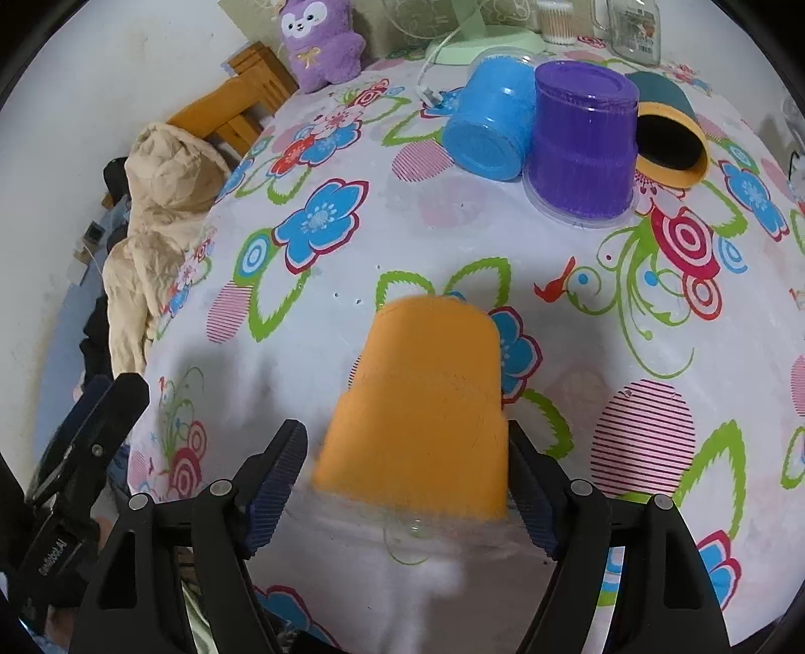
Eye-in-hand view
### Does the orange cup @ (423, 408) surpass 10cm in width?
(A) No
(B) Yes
(A) No

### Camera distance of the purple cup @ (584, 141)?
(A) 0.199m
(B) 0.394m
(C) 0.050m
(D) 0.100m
(D) 0.100m

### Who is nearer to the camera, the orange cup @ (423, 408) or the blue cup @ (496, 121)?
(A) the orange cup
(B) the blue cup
(A) the orange cup

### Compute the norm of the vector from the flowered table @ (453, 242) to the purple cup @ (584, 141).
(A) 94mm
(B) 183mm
(A) 94mm

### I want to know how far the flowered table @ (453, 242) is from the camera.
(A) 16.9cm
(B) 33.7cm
(A) 16.9cm

